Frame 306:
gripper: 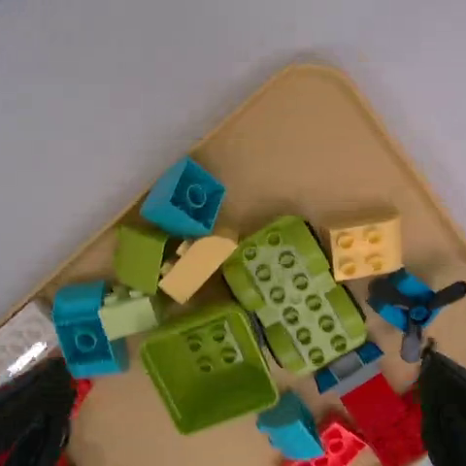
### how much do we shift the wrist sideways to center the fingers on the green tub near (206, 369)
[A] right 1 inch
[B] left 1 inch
B

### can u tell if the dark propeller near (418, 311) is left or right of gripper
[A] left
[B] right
B

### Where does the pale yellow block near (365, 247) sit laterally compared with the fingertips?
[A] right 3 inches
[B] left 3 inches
A

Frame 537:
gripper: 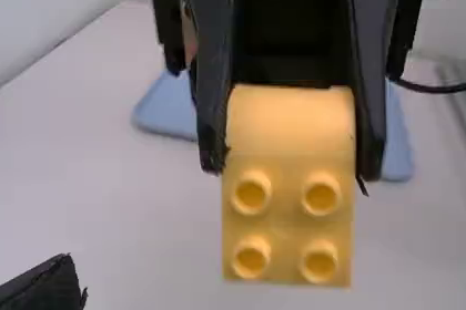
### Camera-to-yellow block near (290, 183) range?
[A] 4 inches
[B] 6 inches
A

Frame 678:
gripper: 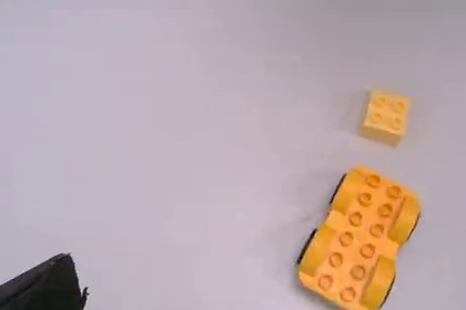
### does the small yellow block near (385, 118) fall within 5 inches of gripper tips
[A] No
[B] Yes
A

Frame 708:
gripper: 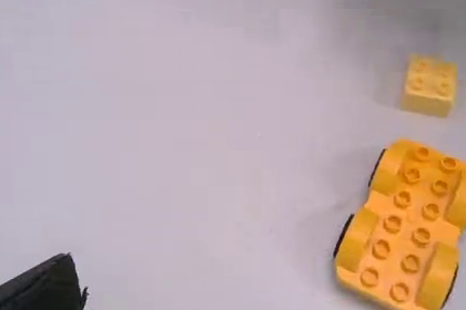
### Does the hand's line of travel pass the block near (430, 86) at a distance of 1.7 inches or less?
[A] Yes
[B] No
B

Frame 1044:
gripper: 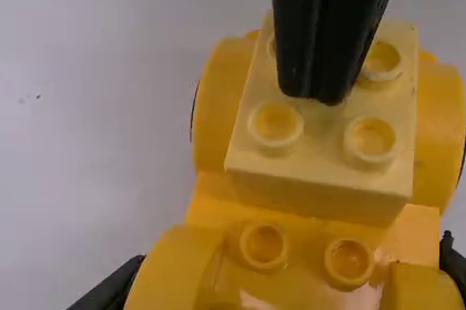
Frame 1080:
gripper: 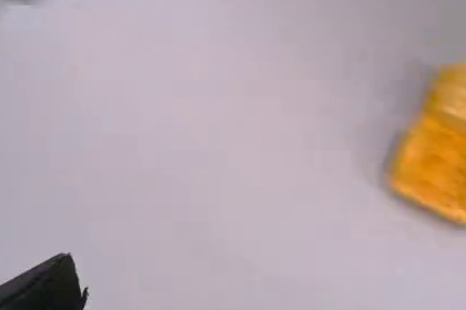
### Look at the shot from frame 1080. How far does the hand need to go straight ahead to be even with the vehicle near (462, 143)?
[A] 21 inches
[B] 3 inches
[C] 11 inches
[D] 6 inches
D

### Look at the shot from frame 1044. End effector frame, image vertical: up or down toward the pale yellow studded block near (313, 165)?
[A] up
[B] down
A

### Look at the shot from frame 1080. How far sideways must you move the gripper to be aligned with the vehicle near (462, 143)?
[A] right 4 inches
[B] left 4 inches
A

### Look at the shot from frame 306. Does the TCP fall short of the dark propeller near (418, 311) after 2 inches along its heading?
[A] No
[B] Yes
B

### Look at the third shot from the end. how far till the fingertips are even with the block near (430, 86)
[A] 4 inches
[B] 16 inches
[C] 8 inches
C

